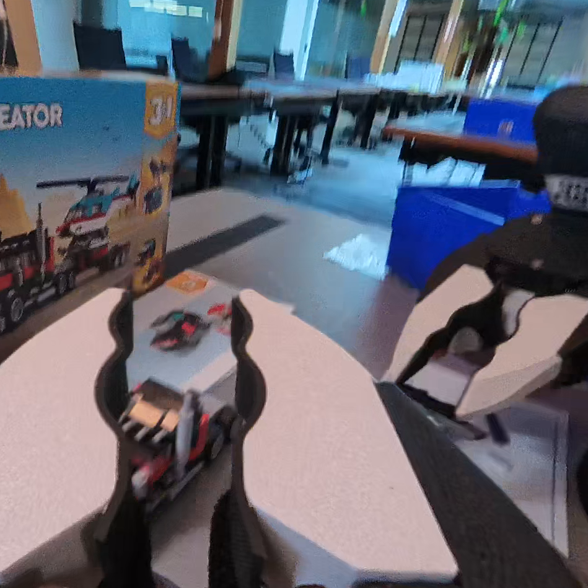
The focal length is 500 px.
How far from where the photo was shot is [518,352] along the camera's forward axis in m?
0.28

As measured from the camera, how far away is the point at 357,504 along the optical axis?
72 mm

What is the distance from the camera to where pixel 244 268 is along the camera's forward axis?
0.59m

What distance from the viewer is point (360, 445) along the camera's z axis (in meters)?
0.08

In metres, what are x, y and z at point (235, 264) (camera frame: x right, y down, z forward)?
(-0.076, -0.031, 0.588)

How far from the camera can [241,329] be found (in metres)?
0.12

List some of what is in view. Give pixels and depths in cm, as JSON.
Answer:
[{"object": "truck", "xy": [172, 439], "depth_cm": 23.1}, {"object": "lego box", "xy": [2, 214], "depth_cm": 27.7}, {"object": "blue bin", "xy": [446, 227], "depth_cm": 57.4}]

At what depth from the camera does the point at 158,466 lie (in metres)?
0.23

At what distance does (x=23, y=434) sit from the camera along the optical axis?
0.07 metres

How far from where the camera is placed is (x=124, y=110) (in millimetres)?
359
